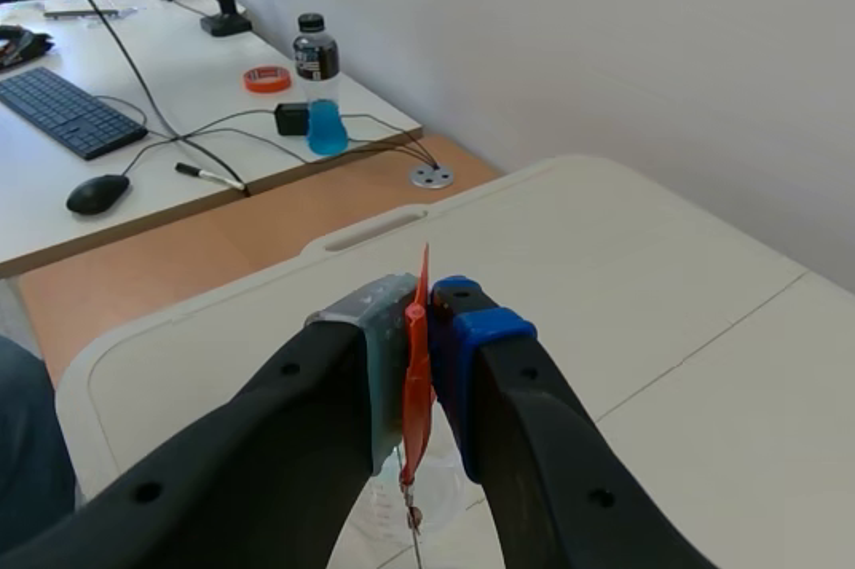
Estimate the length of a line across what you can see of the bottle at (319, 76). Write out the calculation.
Actual size ≈ 23.1 cm
Edge pixels: (310, 12), (331, 153)
Size in pixels = √((331 - 310)² + (153 - 12)²) = 143 px
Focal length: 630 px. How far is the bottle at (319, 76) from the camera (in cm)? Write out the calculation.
Distance = focal length · actual size / size in pixels = 630 · 23.1 / 143 = 101.8 cm
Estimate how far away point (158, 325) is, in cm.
46.3
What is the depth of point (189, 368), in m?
0.435
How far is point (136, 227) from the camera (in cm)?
92.9
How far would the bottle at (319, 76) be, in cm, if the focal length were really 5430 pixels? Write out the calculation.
Distance = focal length · actual size / size in pixels = 5430 · 23.1 / 143 = 877.2 cm
